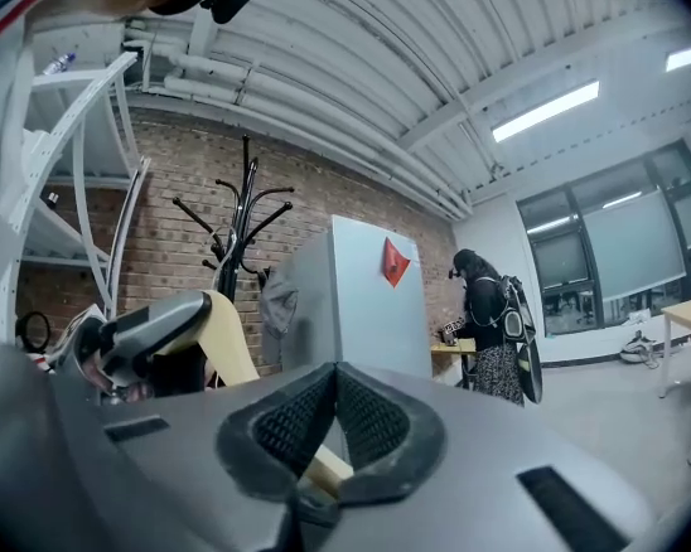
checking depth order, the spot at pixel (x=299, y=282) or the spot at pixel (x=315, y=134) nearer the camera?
spot at pixel (x=299, y=282)

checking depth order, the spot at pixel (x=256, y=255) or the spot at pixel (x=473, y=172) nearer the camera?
spot at pixel (x=256, y=255)

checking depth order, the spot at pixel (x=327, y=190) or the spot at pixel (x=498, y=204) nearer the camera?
spot at pixel (x=327, y=190)

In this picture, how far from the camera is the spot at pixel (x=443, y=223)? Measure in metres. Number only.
2.91

